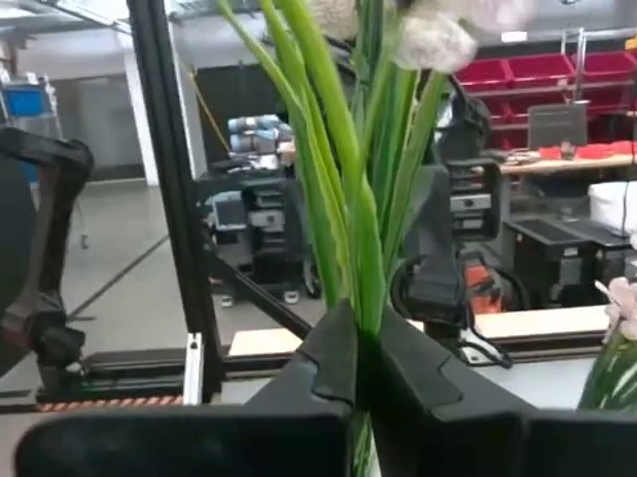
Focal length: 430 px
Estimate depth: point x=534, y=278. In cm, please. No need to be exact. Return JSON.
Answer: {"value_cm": 219}
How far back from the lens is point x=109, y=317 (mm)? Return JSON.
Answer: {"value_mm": 2795}
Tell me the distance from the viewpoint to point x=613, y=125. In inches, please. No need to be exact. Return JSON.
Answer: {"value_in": 144}
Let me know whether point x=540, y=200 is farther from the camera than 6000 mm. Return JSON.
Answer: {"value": false}
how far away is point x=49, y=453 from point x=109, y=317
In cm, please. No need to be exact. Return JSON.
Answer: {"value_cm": 311}
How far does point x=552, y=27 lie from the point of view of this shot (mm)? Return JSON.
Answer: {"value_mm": 3953}
